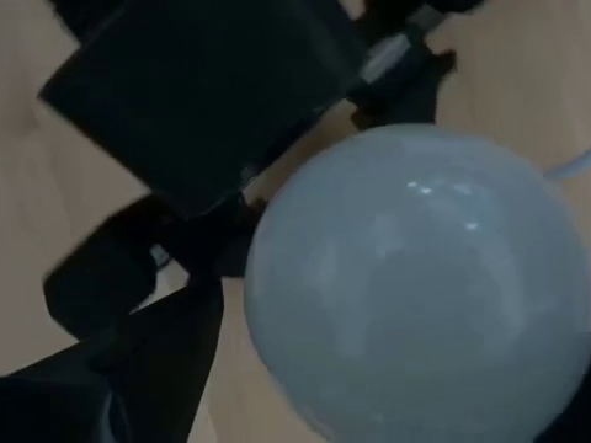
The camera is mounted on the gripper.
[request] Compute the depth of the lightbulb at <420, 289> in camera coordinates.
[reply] Approximately 2.6in
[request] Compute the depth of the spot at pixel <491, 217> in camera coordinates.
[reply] Approximately 2.6in
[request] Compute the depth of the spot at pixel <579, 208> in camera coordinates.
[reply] Approximately 7.6in
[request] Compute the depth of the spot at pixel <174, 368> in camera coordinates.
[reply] Approximately 3.2in
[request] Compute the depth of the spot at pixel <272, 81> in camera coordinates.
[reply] Approximately 2.7in
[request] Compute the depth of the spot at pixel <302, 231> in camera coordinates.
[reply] Approximately 2.8in
